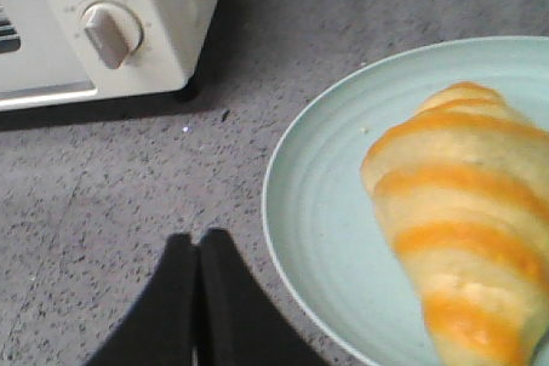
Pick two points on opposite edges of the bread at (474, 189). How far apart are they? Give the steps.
Real span ~ 11.5 cm
Edge pixels: (432, 95), (541, 336)
Span in the image = sqrt((541 - 432)**2 + (336 - 95)**2) = 265 px
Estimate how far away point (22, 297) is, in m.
0.31
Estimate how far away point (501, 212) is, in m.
0.22
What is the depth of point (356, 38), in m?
0.40
